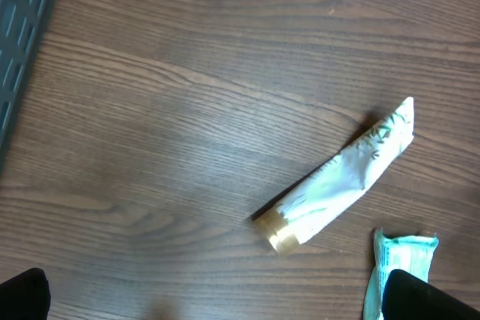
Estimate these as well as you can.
Q1. For the next grasp on the tube, shift left or shift right?
A1. My answer: right.

Q2. In gripper-forward terms, how far away is the tube from the tips?
A2. 22.9 cm more.

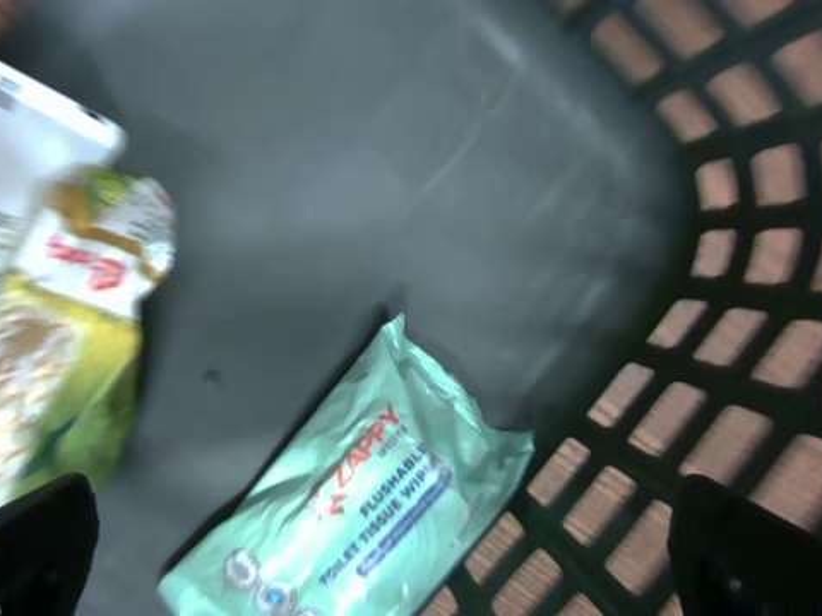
Q3. In gripper-forward terms, how far away is the packet at 377,498 from the tips?
A3. 7.2 cm more.

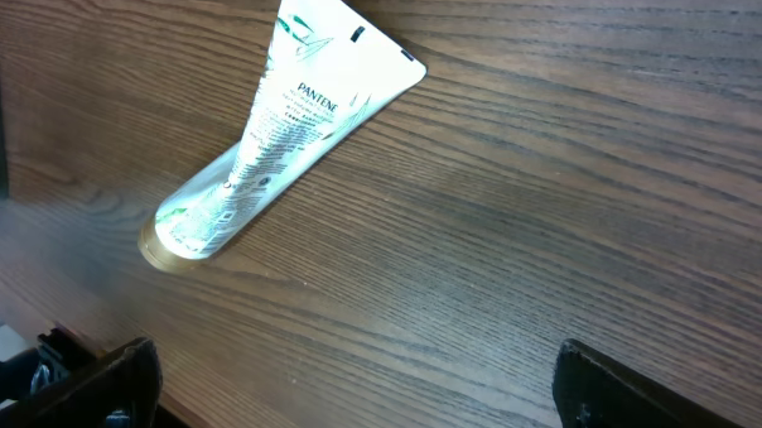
Q4. In gripper-forward terms, how far away is the tube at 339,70 from the tips?
A4. 13.1 cm more.

